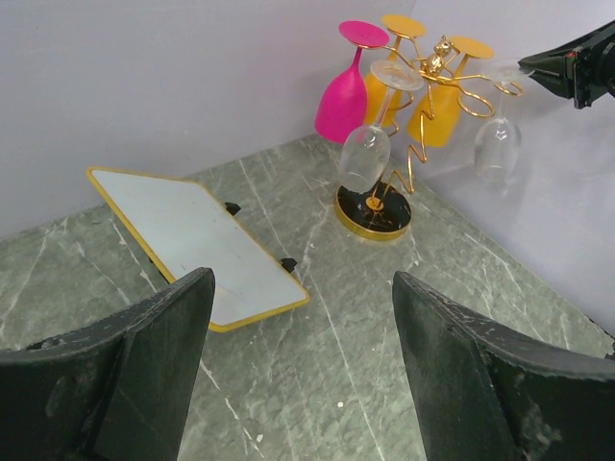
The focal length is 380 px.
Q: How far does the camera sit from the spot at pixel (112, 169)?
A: It's about 52.5 cm away.
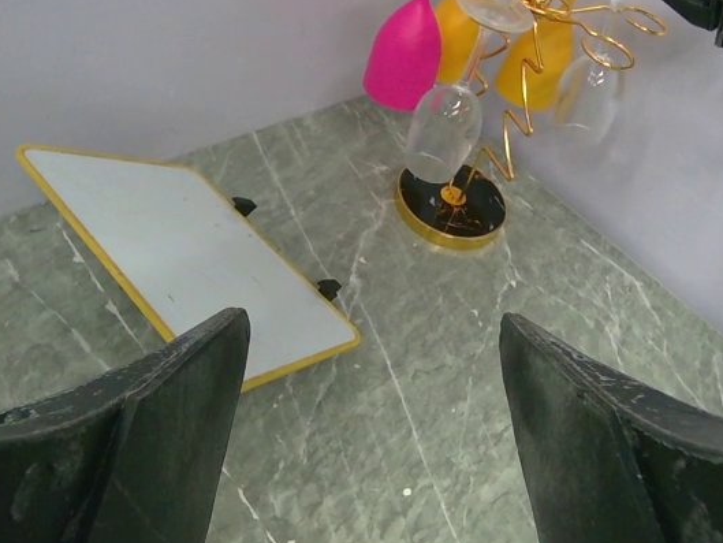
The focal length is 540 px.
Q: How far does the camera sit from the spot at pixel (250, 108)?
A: It's about 70.8 cm away.
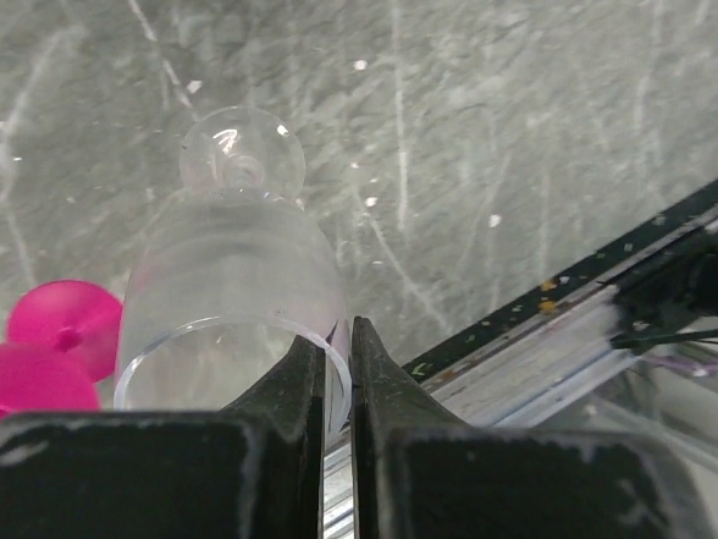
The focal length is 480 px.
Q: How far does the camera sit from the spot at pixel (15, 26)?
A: It's about 26.4 cm away.
